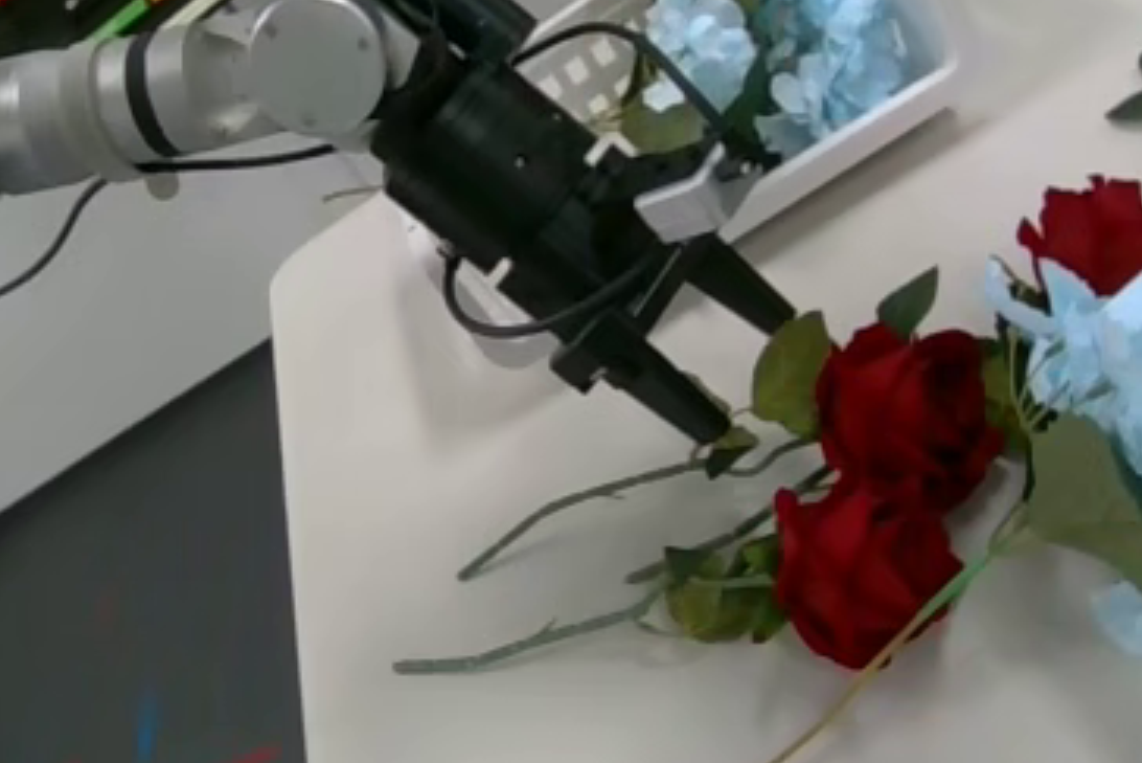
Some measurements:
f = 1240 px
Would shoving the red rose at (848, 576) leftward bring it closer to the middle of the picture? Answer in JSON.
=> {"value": "yes"}
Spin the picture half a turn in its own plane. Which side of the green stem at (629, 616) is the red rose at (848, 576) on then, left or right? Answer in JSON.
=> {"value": "left"}
